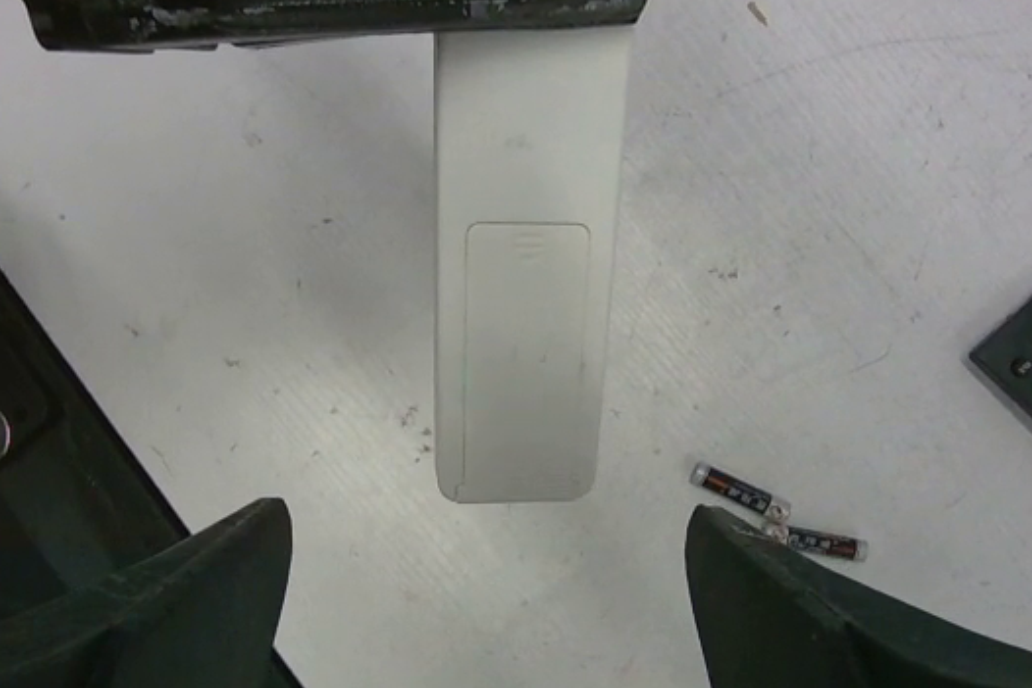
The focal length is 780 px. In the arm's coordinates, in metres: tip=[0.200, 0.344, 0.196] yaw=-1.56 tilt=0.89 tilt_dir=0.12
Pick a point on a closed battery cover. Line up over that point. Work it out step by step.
Closed battery cover: pixel (524, 347)
Spot straight below the gripper: (497, 510)
Offset right in the picture ≈ 0.006 m
Offset up in the picture ≈ 0.034 m
Picture right, in the arm's axes = (cos(yaw), sin(yaw)) = (cos(-1.56), sin(-1.56)) = (0.011, -1.000)
Picture up, in the arm's axes = (-sin(yaw), cos(yaw)) = (1.000, 0.011)
Move = offset right × picture right + offset up × picture up = 0.006 × (0.011, -1.000) + 0.034 × (1.000, 0.011) = (0.034, -0.006) m
Goal = tip + move = (0.200, 0.344) + (0.034, -0.006) = (0.234, 0.338) m
Length of the move = √(0.034² + (-0.006)²) = 0.035 m
Already lined up (within 0.02 m)? 0.035 ≥ 0.02, so no
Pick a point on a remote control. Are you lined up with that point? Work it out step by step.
Remote control: pixel (524, 289)
Spot straight below the gripper: (497, 510)
Offset right in the picture ≈ 0.006 m
Offset up in the picture ≈ 0.045 m
Picture right, in the arm's axes = (cos(yaw), sin(yaw)) = (cos(-1.56), sin(-1.56)) = (0.011, -1.000)
Picture up, in the arm's axes = (-sin(yaw), cos(yaw)) = (1.000, 0.011)
Move = offset right × picture right + offset up × picture up = 0.006 × (0.011, -1.000) + 0.045 × (1.000, 0.011) = (0.045, -0.006) m
Goal = tip + move = (0.200, 0.344) + (0.045, -0.006) = (0.245, 0.338) m
Length of the move = √(0.045² + (-0.006)²) = 0.045 m
Lined up (within 0.02 m)? 0.045 ≥ 0.02, so no
